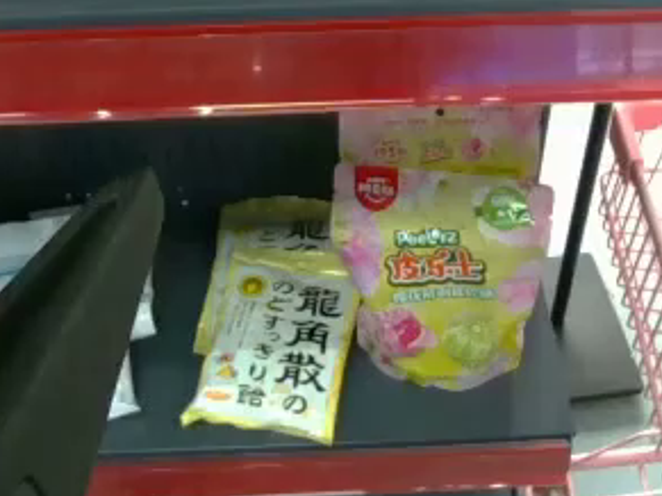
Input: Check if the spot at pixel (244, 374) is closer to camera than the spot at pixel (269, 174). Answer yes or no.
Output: Yes
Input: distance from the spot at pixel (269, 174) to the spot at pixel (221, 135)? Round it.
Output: 0.07 m
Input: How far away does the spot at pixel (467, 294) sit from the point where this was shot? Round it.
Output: 0.60 m
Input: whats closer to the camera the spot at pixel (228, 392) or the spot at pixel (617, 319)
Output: The spot at pixel (228, 392)
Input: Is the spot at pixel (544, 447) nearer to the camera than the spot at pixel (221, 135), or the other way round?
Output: The spot at pixel (544, 447)
